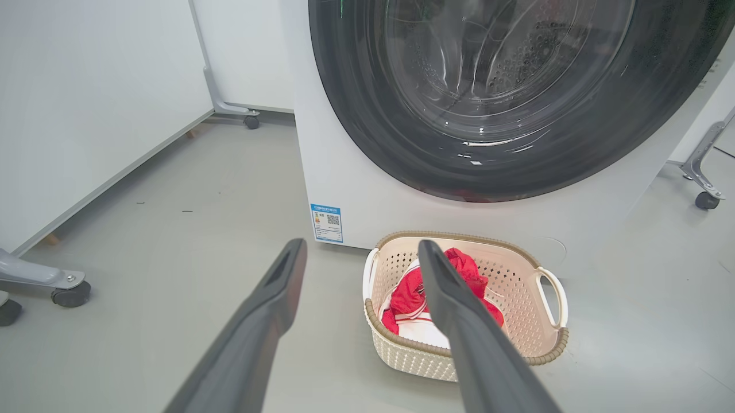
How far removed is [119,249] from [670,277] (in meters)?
1.296

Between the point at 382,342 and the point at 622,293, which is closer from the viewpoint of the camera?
the point at 382,342

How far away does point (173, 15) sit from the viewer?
857 mm

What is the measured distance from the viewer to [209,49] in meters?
1.025

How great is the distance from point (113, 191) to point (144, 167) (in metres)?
0.134

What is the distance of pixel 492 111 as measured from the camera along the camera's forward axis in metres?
0.443

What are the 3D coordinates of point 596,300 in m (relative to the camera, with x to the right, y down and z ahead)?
(0.478, 0.206, 0.574)

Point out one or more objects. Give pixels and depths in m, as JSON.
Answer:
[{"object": "washing machine door", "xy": [355, 115], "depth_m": 0.429}, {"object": "basket", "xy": [401, 359], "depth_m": 0.380}, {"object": "clothes", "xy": [405, 295], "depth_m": 0.471}]

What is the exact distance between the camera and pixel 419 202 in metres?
0.533

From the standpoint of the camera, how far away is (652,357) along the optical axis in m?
0.481

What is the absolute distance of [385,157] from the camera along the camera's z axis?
0.453 meters

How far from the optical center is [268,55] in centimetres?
100.0

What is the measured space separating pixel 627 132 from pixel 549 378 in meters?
0.395

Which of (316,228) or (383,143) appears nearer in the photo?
(383,143)

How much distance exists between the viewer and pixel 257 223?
0.731 metres

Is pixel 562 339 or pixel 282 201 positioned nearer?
pixel 562 339

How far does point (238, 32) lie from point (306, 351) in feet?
3.388

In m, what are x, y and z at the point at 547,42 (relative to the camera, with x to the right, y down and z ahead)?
(0.249, -0.218, 0.378)
